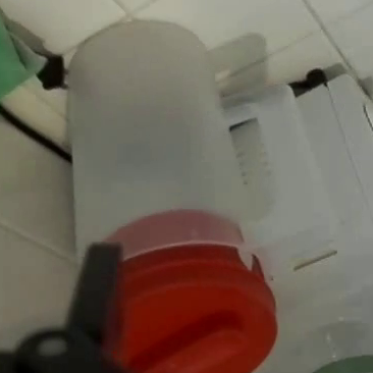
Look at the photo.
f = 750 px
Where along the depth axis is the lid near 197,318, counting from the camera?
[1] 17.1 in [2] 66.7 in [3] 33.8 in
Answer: 1
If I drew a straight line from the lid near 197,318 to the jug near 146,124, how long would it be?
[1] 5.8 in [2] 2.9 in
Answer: 1
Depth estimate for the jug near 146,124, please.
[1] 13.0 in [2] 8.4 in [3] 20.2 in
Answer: 3
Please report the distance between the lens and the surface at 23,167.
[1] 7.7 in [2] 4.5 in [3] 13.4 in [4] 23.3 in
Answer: 4
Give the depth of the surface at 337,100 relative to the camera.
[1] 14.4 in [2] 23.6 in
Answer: 2
